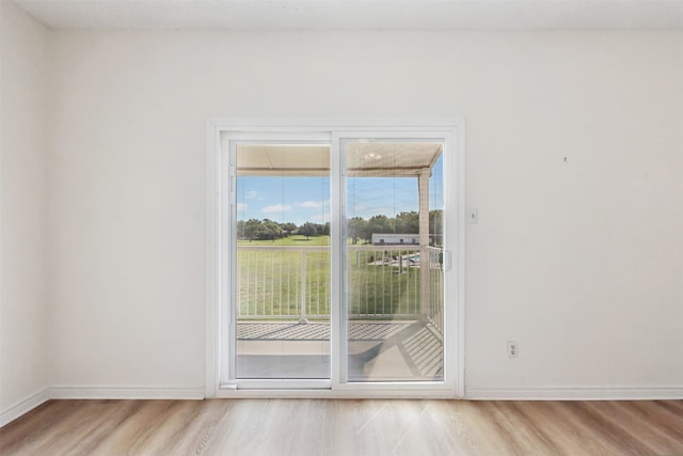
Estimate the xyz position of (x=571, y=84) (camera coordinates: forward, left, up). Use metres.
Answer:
(2.86, -1.66, 1.03)

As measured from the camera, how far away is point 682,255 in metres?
2.86

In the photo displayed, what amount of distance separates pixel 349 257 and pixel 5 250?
7.35 feet

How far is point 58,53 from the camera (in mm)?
2867

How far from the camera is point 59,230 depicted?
2.87 m

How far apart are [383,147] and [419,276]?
996mm

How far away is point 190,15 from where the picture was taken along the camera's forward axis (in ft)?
8.77

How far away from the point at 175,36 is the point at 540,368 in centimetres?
357

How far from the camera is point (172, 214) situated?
288 centimetres

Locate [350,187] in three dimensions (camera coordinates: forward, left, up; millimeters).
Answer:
(2967, -68, 304)

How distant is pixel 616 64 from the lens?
286cm

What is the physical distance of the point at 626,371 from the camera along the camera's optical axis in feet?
9.39

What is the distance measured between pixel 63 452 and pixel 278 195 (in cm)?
199

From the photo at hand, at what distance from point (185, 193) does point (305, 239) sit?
937mm

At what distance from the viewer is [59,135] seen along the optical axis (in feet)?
9.41

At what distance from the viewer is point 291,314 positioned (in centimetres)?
304

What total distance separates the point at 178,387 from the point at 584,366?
115 inches

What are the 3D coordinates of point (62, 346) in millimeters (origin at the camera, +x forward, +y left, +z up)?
(2867, 2019, -857)
